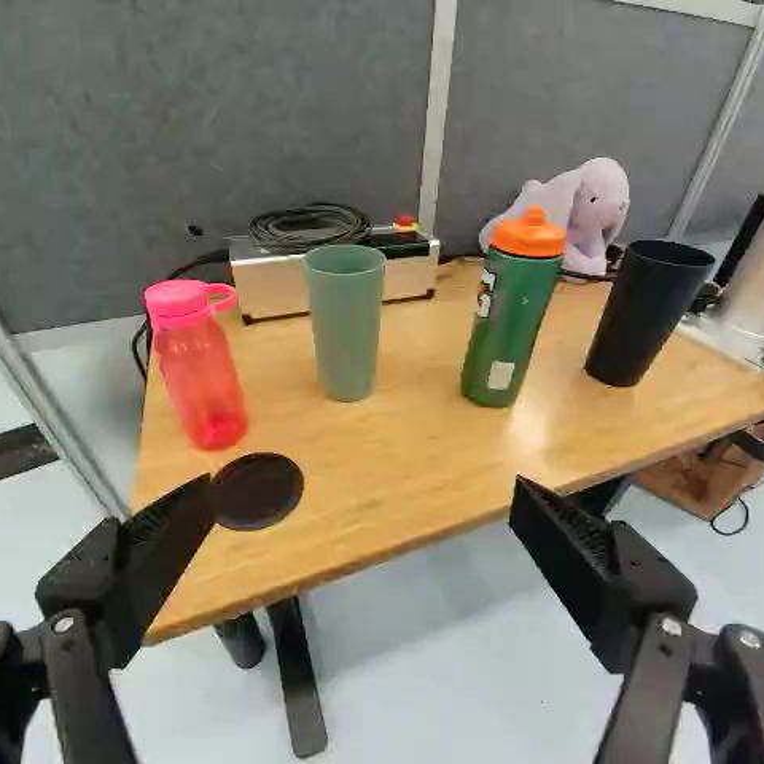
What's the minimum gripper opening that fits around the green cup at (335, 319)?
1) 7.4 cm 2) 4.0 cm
1) 7.4 cm
